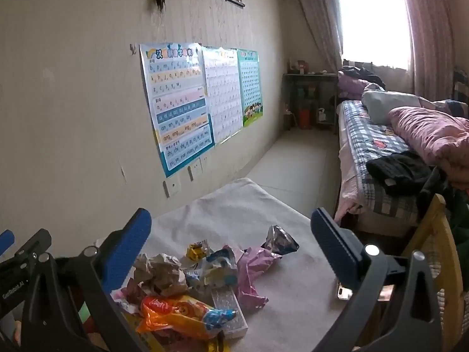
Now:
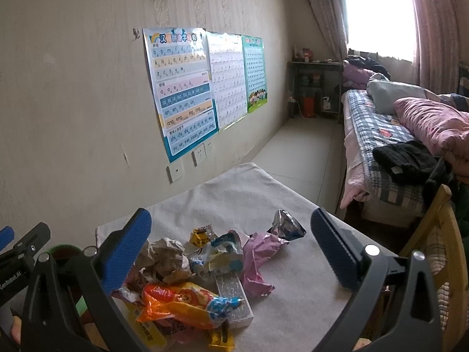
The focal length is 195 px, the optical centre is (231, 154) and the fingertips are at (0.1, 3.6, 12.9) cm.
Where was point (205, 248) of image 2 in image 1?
[200, 263]
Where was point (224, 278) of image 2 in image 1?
[219, 292]
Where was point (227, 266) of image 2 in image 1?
[222, 280]
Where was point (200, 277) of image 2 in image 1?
[196, 290]
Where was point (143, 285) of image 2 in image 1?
[142, 298]
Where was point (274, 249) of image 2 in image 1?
[267, 263]
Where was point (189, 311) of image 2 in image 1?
[186, 322]
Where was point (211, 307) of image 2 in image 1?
[206, 319]
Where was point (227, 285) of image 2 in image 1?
[222, 298]
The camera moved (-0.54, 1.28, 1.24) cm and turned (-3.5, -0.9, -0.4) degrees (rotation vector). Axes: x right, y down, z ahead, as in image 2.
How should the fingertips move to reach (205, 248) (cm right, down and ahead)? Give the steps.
In image 1: (200, 263)
Lens distortion: too large to triangulate
Depth ≈ 28.8 cm
Right of the camera ≈ -4.2 cm
Down from the camera ≈ 15.1 cm
Offset = (right, down, depth) − fingertips = (-4.2, 15.1, 28.8) − (0.1, 3.6, 12.9) = (-4.3, 11.5, 15.9) cm
Between the fingers? no
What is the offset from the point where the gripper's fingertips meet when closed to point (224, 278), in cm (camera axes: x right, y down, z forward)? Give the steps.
In image 1: (219, 292)
Lens distortion: too large to triangulate
Depth ≈ 26.3 cm
Right of the camera ≈ -1.1 cm
Down from the camera ≈ 19.6 cm
Offset = (right, down, depth) − fingertips = (-1.1, 19.6, 26.3) − (0.1, 3.6, 12.9) = (-1.2, 16.0, 13.4) cm
Between the fingers? no
